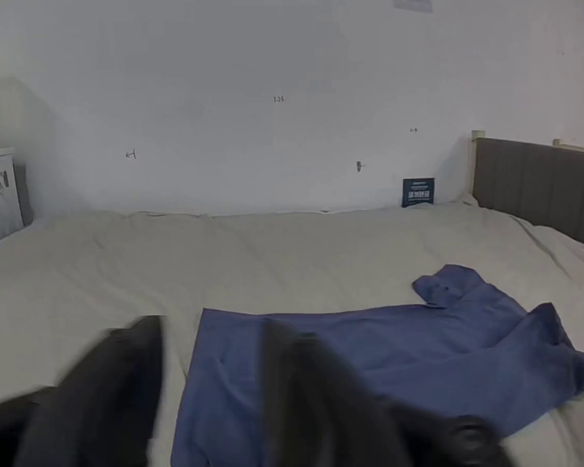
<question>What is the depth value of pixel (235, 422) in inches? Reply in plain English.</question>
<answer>It's roughly 12.6 inches from the lens.</answer>
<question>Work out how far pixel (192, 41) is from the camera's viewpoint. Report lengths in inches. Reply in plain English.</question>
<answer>38.0 inches or so.</answer>
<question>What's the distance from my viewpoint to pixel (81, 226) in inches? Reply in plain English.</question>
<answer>Looks like 34.9 inches.</answer>
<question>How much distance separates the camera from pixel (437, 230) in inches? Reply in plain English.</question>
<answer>Close to 37.3 inches.</answer>
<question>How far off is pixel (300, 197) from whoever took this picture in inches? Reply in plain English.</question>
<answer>49.0 inches from the camera.</answer>
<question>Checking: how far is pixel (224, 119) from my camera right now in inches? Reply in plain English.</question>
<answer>It's about 43.1 inches away.</answer>
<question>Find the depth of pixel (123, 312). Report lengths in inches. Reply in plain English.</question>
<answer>It's 19.0 inches away.</answer>
